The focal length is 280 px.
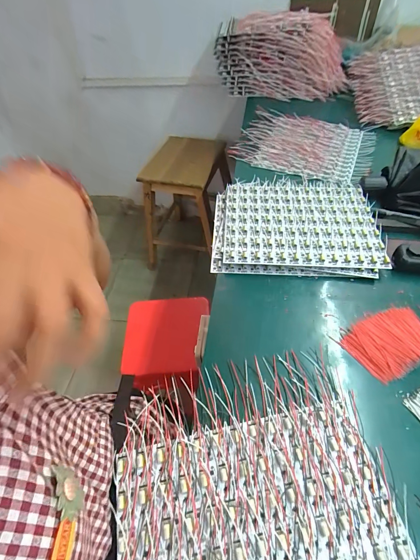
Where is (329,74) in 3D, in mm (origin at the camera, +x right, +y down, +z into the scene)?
(371, -621, 916)

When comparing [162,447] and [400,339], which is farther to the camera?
[400,339]

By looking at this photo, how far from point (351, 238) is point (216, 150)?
913 millimetres

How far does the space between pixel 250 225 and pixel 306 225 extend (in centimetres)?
10.9

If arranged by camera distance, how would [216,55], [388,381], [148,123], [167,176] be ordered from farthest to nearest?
[148,123]
[167,176]
[216,55]
[388,381]

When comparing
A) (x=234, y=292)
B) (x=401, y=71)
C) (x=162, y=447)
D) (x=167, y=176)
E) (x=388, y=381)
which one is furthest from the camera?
(x=167, y=176)

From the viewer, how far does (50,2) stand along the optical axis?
1.057m

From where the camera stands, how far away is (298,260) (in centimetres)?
49.3

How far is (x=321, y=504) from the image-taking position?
0.912 ft

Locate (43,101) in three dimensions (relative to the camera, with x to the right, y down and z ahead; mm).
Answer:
(-736, -782, 1400)

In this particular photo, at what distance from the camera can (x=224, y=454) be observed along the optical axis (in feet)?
1.025

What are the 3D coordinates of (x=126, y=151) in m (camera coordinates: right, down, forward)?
(-0.470, -0.720, 1.735)

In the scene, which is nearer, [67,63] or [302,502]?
[302,502]

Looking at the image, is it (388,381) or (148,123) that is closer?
(388,381)

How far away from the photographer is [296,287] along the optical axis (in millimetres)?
483

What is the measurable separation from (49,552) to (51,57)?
156.0 centimetres

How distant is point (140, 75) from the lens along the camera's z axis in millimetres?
1209

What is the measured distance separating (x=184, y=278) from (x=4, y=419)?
1.142 m

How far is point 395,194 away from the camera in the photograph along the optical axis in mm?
571

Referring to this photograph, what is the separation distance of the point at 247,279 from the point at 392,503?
0.353 metres

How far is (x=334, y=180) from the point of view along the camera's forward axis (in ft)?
2.212

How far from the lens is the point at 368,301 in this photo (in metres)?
0.455

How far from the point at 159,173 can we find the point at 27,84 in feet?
2.511
